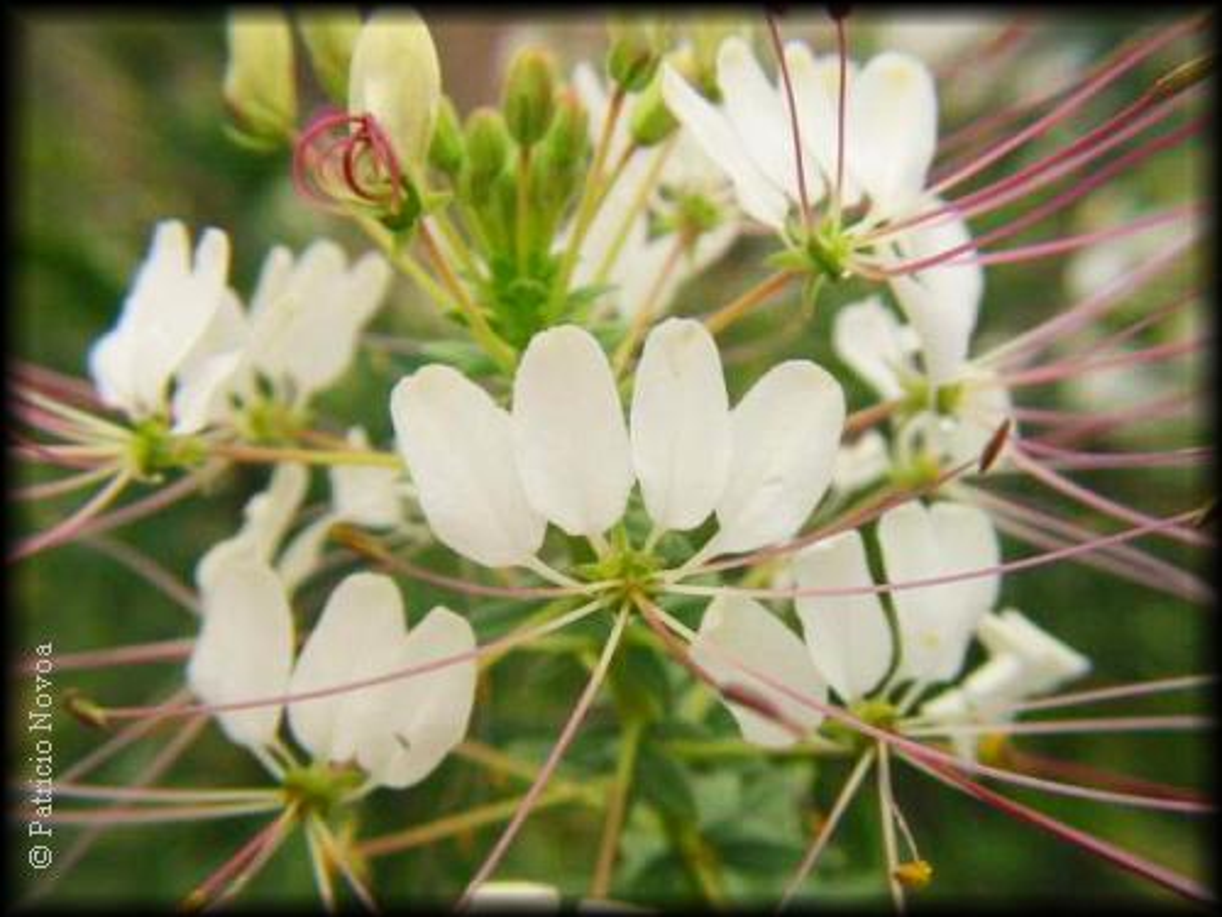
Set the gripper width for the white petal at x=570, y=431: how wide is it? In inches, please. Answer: Just about 0.4 in.
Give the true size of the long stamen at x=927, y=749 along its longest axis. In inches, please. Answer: Around 2.0 in, longest side.
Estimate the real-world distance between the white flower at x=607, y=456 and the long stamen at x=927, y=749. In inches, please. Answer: Roughly 1.6 in in a straight line.
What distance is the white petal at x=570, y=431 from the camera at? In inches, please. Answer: It's 7.5 in away.
